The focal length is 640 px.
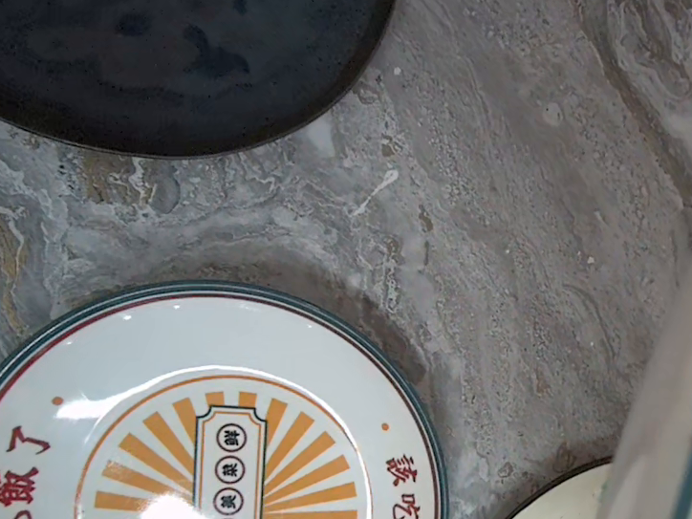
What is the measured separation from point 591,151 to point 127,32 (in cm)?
20.5

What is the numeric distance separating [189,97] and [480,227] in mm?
131

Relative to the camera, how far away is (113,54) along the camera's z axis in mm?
312

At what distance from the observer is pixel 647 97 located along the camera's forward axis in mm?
329

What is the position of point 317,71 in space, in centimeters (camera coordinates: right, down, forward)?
(-0.7, -7.2, 31.1)

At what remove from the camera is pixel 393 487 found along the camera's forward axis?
1.027 feet

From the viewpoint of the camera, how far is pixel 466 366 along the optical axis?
0.325m

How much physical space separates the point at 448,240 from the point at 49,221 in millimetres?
164

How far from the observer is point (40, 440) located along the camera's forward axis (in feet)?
1.009

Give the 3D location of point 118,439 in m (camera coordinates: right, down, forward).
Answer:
(-0.094, 0.076, 0.314)

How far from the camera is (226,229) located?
323 mm

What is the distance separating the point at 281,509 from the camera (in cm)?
31.6

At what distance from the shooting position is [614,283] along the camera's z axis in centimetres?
32.7

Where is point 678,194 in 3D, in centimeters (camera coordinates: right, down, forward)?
(17.8, -3.6, 32.9)

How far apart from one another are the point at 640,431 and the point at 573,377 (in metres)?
0.285

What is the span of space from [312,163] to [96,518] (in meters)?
0.175

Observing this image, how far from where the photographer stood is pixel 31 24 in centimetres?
31.0

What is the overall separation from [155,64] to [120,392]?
0.415ft
